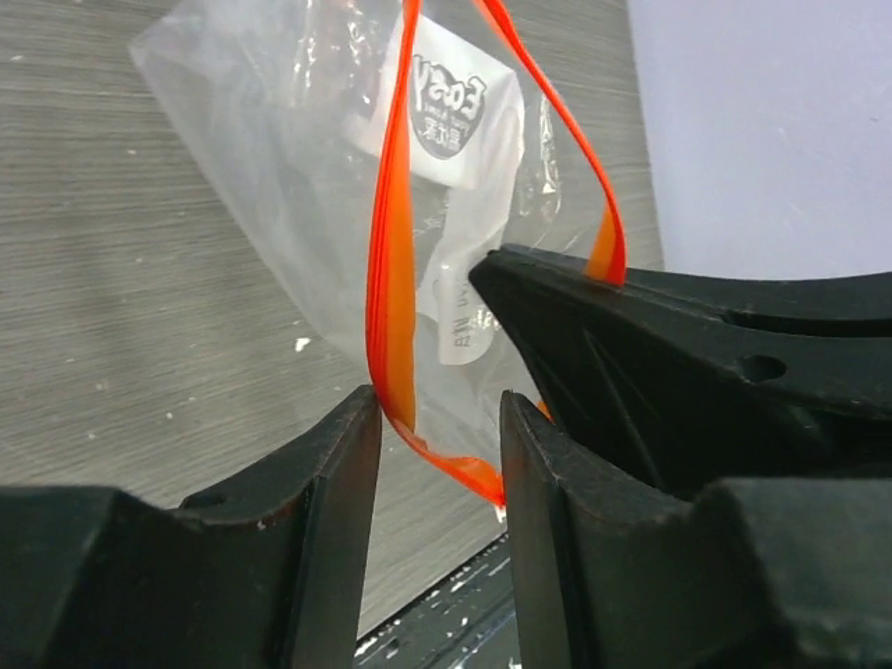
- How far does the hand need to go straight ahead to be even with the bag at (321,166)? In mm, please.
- Approx. 211 mm
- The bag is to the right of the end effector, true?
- No
